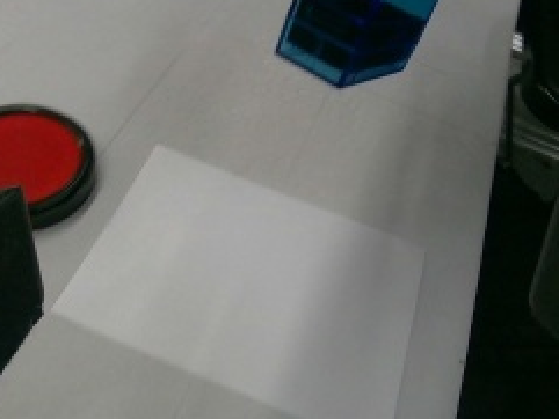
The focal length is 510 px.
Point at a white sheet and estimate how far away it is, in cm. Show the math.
Position in the image: (249, 292)
Edges: (102, 233), (405, 350)
Span in the image = √((405 - 102)² + (350 - 233)²) = 325 px
Actual span ≈ 14.7 cm
Depth = focal length × actual span / span in the image = 510 × 14.7 / 325 = 23.1 cm
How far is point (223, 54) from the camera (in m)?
0.309
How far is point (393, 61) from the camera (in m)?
0.133
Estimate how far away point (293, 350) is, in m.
0.217
